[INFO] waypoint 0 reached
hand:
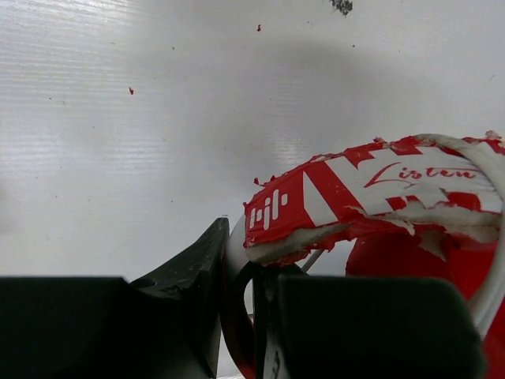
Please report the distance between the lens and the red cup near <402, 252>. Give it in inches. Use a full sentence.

From the lens, the red cup near <402, 252> is about 3.9 inches away.

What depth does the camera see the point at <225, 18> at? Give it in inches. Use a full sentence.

From the viewpoint of this photo, the point at <225, 18> is 9.1 inches away.

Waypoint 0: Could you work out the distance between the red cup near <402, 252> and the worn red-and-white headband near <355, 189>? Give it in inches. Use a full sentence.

The estimated distance from the worn red-and-white headband near <355, 189> to the red cup near <402, 252> is 1.4 inches.

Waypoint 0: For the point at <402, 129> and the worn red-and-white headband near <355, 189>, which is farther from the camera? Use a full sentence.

For the point at <402, 129> versus the worn red-and-white headband near <355, 189>, the deeper object is the point at <402, 129>.

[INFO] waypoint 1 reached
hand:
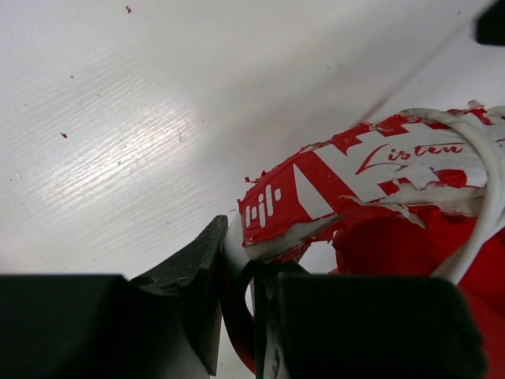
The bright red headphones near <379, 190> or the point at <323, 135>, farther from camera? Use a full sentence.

Of the bright red headphones near <379, 190> and the point at <323, 135>, the one farther from the camera is the point at <323, 135>.

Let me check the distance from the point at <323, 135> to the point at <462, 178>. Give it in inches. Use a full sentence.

In the real scene, the point at <323, 135> and the point at <462, 178> are separated by 8.3 inches, point to point.

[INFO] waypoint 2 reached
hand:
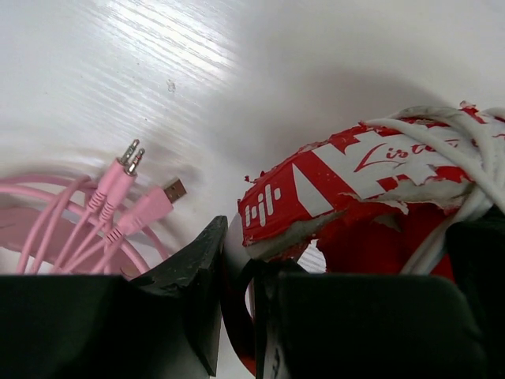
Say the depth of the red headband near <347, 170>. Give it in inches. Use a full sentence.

The camera's distance to the red headband near <347, 170> comes out to 3.2 inches.

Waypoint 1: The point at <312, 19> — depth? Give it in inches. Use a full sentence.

The range from the camera to the point at <312, 19> is 10.0 inches.

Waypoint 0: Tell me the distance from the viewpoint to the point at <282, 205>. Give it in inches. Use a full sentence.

The point at <282, 205> sits 3.4 inches from the camera.

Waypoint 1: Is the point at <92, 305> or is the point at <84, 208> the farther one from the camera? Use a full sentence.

Of the pair the point at <92, 305> and the point at <84, 208>, the one farther out is the point at <84, 208>.

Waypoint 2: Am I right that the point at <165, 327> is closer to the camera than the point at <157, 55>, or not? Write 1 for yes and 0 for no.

1

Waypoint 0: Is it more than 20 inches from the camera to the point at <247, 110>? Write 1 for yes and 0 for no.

0

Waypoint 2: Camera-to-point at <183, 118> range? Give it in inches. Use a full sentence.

By my estimate, the point at <183, 118> is 7.5 inches from the camera.

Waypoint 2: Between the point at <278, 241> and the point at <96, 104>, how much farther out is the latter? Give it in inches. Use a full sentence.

Along the optical axis, the point at <96, 104> lies beyond the point at <278, 241> by 4.1 inches.

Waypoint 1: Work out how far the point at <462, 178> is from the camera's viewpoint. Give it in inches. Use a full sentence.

Seen from the camera, the point at <462, 178> lies at a depth of 2.9 inches.

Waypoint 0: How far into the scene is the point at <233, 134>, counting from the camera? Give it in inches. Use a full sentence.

The estimated depth of the point at <233, 134> from the camera is 11.1 inches.

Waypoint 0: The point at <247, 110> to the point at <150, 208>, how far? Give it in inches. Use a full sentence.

A string stretched from the point at <247, 110> to the point at <150, 208> would measure 5.2 inches.

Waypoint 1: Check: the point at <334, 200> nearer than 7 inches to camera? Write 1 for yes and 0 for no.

1

